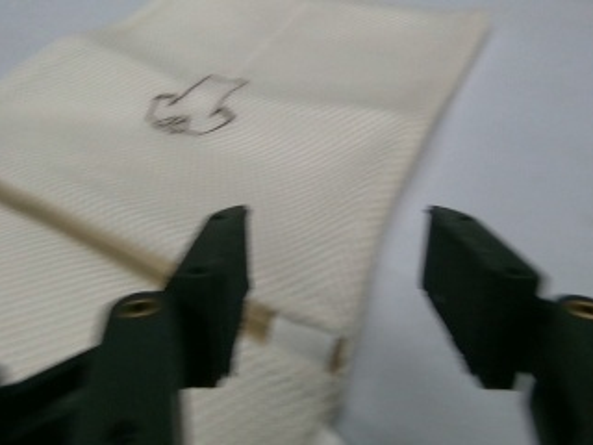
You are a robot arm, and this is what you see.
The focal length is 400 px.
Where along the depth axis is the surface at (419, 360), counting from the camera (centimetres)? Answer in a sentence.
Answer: The range from the camera to the surface at (419, 360) is 15 cm.
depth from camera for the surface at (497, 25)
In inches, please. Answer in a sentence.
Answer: The distance from the camera to the surface at (497, 25) is 11 in.
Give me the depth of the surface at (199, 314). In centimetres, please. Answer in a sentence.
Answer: The surface at (199, 314) has a depth from the camera of 7 cm.
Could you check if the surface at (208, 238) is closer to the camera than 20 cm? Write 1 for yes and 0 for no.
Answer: 1
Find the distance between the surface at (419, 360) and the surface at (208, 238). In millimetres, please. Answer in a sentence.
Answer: The segment joining the surface at (419, 360) and the surface at (208, 238) has a length of 101 mm.
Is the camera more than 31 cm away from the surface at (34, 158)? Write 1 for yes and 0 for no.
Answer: 0
